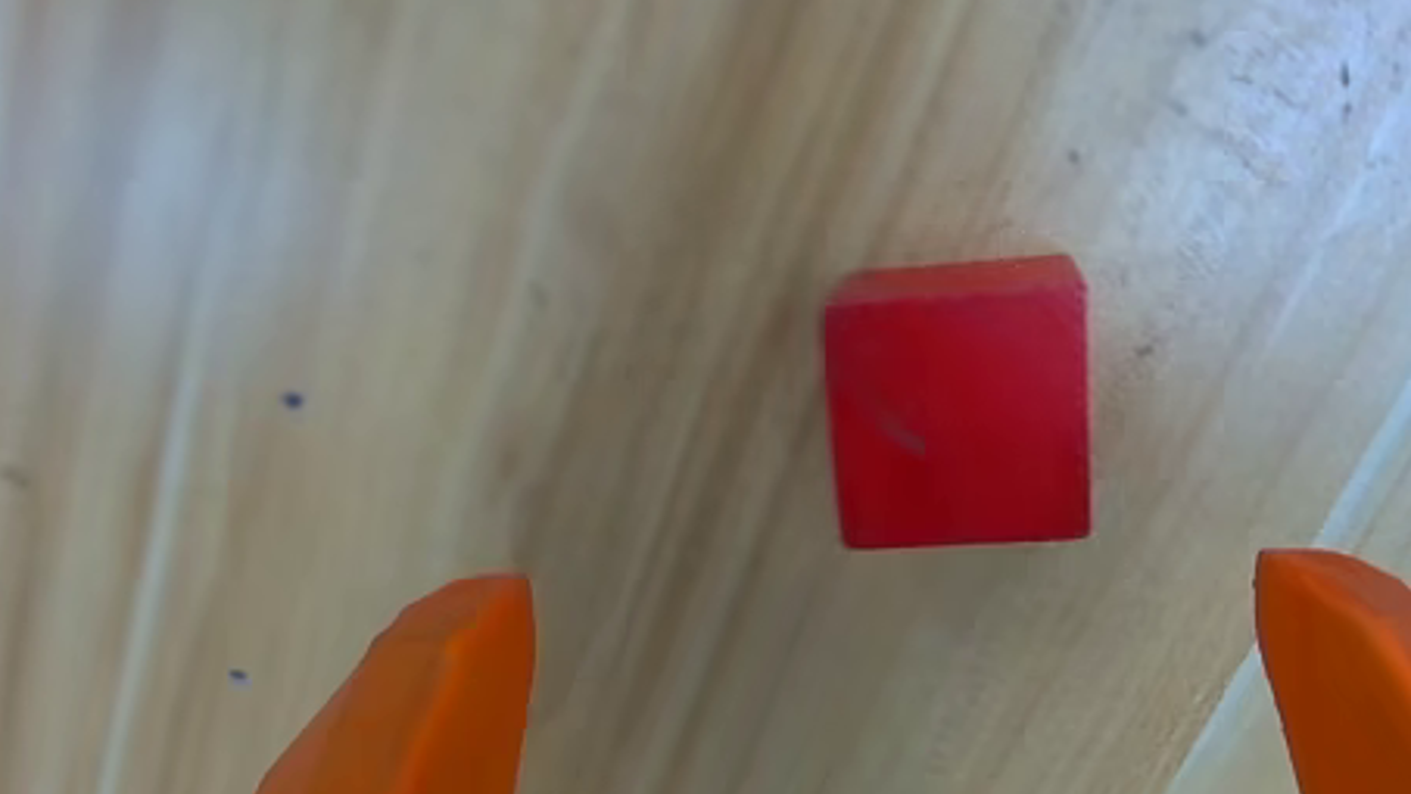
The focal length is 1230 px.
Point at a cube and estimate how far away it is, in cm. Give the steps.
Location: (957, 406)
Endpoints: (831, 409), (1089, 396)
Size in the image = √((1089 - 831)² + (409 - 396)²) = 258 px
Actual size ≈ 3.9 cm
Distance = focal length × actual size / size in the image = 1230 × 3.9 / 258 = 18.6 cm
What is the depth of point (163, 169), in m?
0.237
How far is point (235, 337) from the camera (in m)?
0.246
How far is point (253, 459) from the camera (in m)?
0.254
